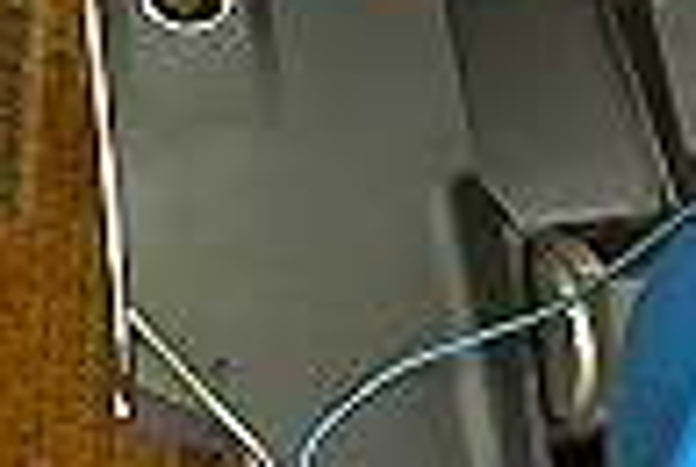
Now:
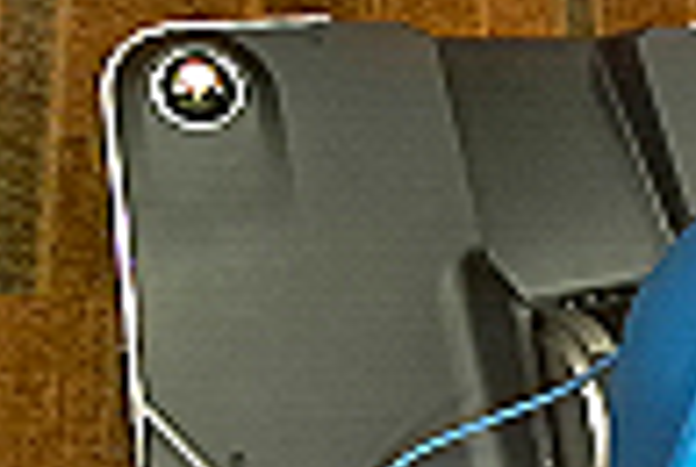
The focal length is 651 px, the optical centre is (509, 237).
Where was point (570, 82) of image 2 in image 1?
[572, 12]
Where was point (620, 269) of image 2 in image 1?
[614, 202]
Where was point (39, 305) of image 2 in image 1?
[24, 226]
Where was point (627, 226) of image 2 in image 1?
[624, 161]
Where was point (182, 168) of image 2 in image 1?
[168, 72]
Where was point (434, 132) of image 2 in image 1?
[429, 51]
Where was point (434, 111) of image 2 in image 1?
[430, 29]
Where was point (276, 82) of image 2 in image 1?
out of view
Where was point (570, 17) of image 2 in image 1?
out of view
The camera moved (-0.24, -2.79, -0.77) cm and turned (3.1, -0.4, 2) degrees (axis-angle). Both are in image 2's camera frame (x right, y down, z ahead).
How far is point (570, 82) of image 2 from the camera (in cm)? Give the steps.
In image 1: (572, 12)
Lens distortion: small
Corrected for the turn = (572, 12) rotated by (-3.1, 0.4, -2) degrees = (568, 49)
Parallax in y = 49 - 82 = -33 px
Pixels from centre = 49 - 237 = -188 px
Depth = (focal length · move down - pixels from centre · move ahead) / parallax = (651 · (-2.79) - (-188) · (-0.77)) / (-33) = (-1816.29 - 144.76) / (-33) = -1961.05 / (-33) = 59.4 cm
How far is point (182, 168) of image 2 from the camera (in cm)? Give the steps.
In image 1: (168, 72)
Lens distortion: small
Corrected for the turn = (168, 72) rotated by (-3.1, 0.4, -2) degrees = (173, 121)
Parallax in y = 121 - 168 = -47 px
Pixels from centre = 121 - 237 = -116 px
Depth = (focal length · move down - pixels from centre · move ahead) / parallax = (651 · (-2.79) - (-116) · (-0.77)) / (-47) = (-1816.29 - 89.32) / (-47) = -1905.61 / (-47) = 40.5 cm
